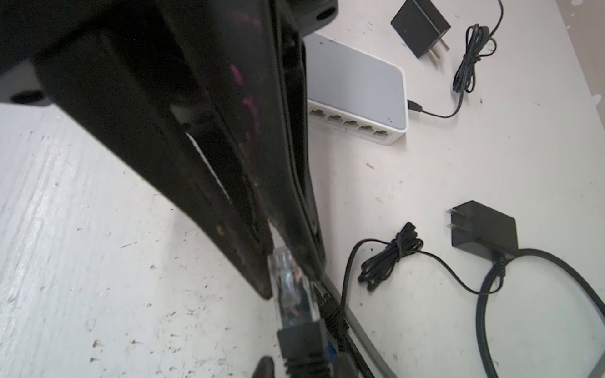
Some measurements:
**Question:** Could you estimate how far the surface at (79, 163) is from the camera? Use a full sentence.
**Answer:** The picture puts the surface at (79, 163) at a depth of 0.181 m.

**Question:** Find the distance between the surface at (329, 161) and the camera. Use a full sentence.
**Answer:** The surface at (329, 161) lies at roughly 0.249 m from the camera.

**Question:** Camera-to-surface at (235, 353) range? Use a full sentence.
**Answer:** From the lens, the surface at (235, 353) is about 0.178 m away.

**Question:** How long would a straight line from the surface at (79, 163) to the surface at (425, 132) be? Use a full sentence.
**Answer:** The straight-line distance between the surface at (79, 163) and the surface at (425, 132) is 0.283 m.

**Question:** The surface at (509, 5) and the surface at (329, 161): distance? Use a full sentence.
**Answer:** distance from the surface at (509, 5) to the surface at (329, 161) is roughly 0.445 m

**Question:** Looking at this photo, what's the depth of the surface at (230, 318)? Use a full sentence.
**Answer:** From the viewpoint of this photo, the surface at (230, 318) is 0.183 m away.

**Question:** Range to the surface at (132, 139)? Use a full sentence.
**Answer:** From the look of it, the surface at (132, 139) is 0.073 m from the camera.

